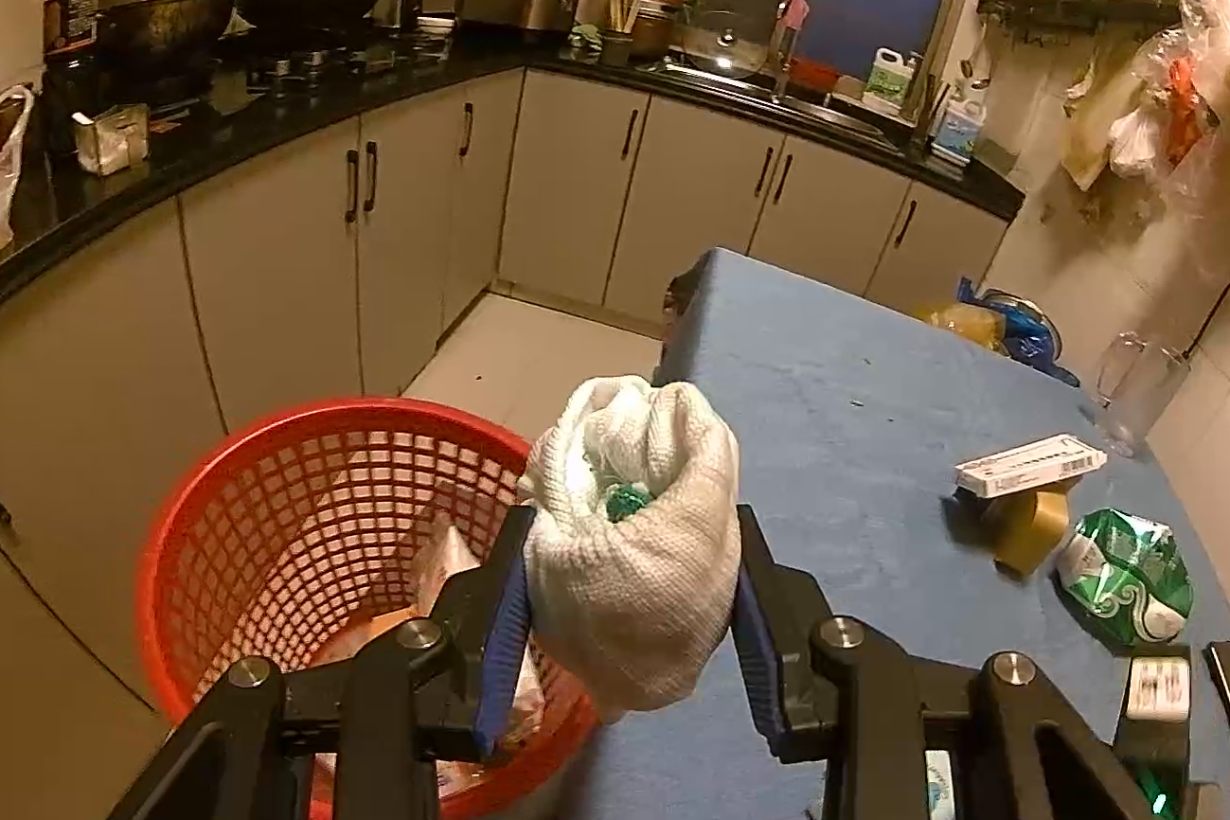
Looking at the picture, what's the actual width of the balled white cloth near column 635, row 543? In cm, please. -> Somewhere near 4.0 centimetres.
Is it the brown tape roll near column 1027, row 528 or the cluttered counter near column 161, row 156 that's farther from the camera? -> My answer is the cluttered counter.
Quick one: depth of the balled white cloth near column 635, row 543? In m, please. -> It's 0.093 metres away.
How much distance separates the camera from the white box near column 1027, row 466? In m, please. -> The white box near column 1027, row 466 sits about 0.349 metres away.
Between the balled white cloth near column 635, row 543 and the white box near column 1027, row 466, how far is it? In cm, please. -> About 38.8 centimetres.
